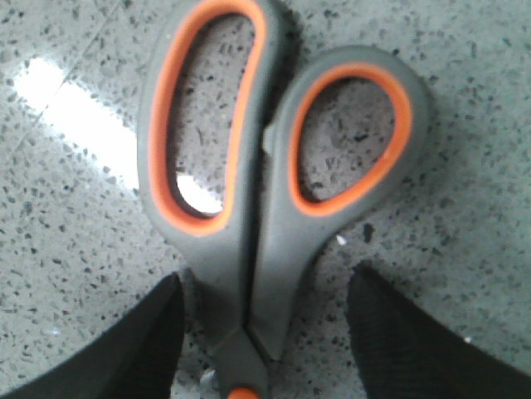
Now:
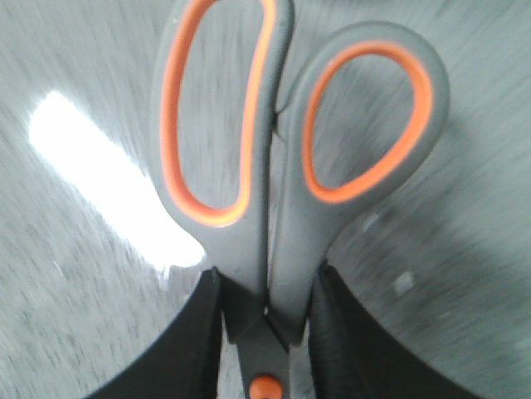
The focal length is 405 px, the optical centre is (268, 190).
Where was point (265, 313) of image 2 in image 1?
moved
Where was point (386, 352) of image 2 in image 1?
on the gripper
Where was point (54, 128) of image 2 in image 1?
out of view
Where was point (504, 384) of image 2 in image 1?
out of view
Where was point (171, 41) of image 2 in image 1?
moved
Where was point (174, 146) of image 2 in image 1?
moved
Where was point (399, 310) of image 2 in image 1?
hidden
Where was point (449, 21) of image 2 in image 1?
out of view
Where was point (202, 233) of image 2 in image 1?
moved
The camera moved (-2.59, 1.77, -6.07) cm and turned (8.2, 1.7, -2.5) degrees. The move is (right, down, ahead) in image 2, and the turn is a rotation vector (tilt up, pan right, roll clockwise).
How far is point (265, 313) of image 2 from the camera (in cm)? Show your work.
Match in image 1: it moved, so can't triangulate
Depth: about 11.5 cm
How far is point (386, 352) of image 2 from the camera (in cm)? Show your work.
Match in image 1: it moves with the camera, so can't triangulate
Depth: about 7.3 cm
